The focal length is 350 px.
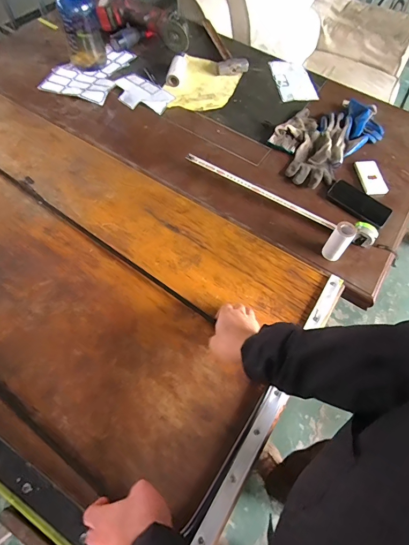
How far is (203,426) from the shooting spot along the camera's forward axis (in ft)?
2.079

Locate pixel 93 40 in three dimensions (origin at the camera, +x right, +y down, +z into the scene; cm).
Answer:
(-33.2, -69.9, 102.0)

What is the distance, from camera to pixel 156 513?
468 mm

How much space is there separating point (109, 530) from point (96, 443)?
0.560ft

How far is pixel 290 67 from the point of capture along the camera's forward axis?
1.104 metres

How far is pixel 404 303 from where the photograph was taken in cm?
155.2

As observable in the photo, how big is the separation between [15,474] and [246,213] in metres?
0.669

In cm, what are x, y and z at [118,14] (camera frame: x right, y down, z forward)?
(-28.9, -87.3, 113.8)

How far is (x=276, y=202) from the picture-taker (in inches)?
32.34

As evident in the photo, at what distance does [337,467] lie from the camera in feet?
1.221

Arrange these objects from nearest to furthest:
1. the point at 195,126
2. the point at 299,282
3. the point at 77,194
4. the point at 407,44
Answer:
the point at 299,282
the point at 77,194
the point at 195,126
the point at 407,44

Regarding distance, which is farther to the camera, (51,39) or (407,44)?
(407,44)

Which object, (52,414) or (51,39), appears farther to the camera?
(51,39)

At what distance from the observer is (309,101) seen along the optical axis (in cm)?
102.9

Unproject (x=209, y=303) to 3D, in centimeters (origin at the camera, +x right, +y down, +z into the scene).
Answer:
(1.1, 6.4, 73.0)

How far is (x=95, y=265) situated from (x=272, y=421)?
47.8 cm

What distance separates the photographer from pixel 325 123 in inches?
36.73

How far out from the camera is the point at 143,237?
31.48 inches

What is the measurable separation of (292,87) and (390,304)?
41.32 inches

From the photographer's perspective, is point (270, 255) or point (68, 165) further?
point (68, 165)

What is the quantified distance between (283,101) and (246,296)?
0.663 metres

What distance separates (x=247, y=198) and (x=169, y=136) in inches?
11.95

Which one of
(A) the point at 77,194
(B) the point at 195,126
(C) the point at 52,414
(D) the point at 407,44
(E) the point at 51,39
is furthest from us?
(D) the point at 407,44
